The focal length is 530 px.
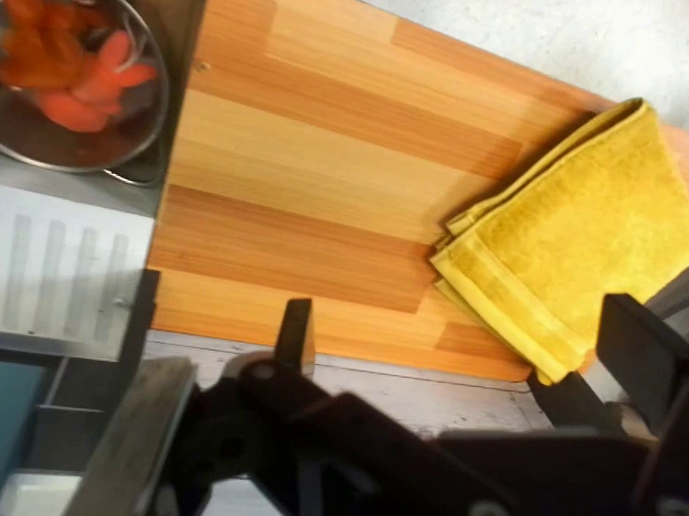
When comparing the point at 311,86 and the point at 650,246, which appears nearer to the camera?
the point at 311,86

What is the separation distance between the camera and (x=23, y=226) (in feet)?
1.084

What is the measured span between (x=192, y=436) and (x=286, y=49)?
254 millimetres

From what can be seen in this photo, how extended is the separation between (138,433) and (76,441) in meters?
0.200

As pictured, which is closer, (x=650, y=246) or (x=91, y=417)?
(x=91, y=417)

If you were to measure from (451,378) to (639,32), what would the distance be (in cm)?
87.4

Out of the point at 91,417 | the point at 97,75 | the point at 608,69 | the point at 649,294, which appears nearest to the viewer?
the point at 91,417

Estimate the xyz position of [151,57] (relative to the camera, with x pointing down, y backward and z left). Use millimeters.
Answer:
(-129, -345, 123)

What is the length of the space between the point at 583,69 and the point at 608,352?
0.984 m

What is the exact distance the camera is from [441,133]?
1.135 ft

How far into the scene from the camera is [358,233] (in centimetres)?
36.7

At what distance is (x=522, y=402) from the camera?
443 mm

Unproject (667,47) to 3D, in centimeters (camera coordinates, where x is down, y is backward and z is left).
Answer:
(-40.7, -98.6, -62.4)

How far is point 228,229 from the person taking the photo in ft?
1.145

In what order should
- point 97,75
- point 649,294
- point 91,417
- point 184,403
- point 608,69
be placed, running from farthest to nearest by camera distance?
point 608,69, point 649,294, point 97,75, point 91,417, point 184,403

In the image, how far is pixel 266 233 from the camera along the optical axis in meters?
0.354

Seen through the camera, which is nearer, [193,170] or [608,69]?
[193,170]

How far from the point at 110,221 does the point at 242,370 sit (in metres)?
0.260

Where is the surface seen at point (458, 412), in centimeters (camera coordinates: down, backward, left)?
(11.9, -40.2, -8.8)

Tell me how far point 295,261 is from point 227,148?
0.292 feet

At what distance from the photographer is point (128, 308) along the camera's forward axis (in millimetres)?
365

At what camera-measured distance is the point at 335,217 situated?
358 millimetres

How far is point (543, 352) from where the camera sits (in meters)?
0.424
